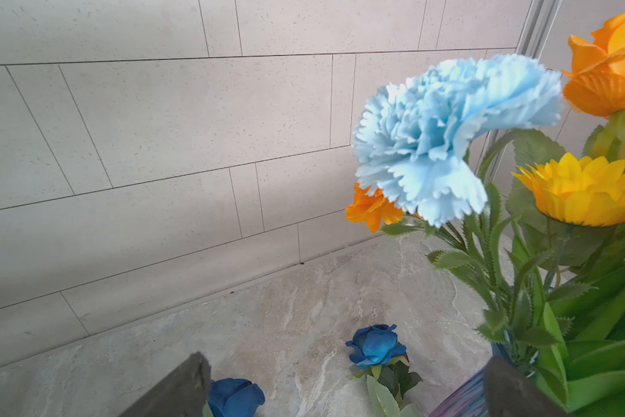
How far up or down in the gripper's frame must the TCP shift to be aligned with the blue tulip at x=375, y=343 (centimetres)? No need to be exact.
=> 22 down
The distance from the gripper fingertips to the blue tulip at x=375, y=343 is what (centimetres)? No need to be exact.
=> 28
